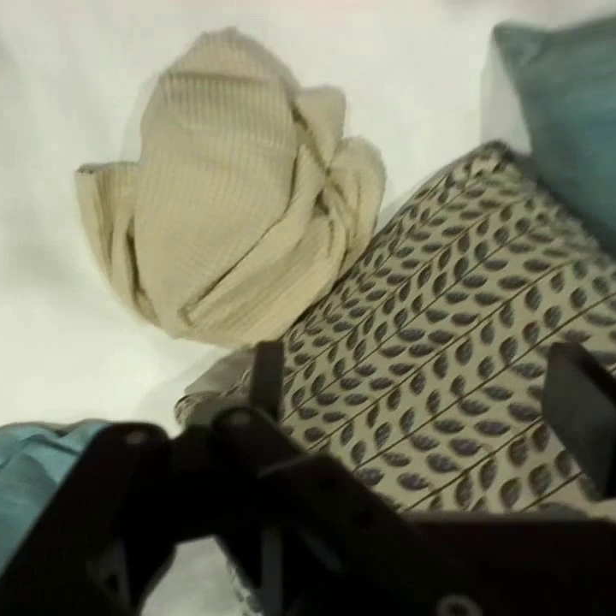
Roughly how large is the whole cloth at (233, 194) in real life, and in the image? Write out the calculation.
Actual size ≈ 29.2 cm
Edge pixels: (134, 310), (326, 87)
Size in pixels = √((326 - 134)² + (310 - 87)²) = 294 px
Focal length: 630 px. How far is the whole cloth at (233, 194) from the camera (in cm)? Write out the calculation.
Distance = focal length · actual size / size in pixels = 630 · 29.2 / 294 = 62.6 cm
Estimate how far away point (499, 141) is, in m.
0.598
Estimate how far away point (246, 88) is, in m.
0.567
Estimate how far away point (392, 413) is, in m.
0.444
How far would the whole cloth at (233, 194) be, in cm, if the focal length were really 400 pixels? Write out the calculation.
Distance = focal length · actual size / size in pixels = 400 · 29.2 / 294 = 39.7 cm
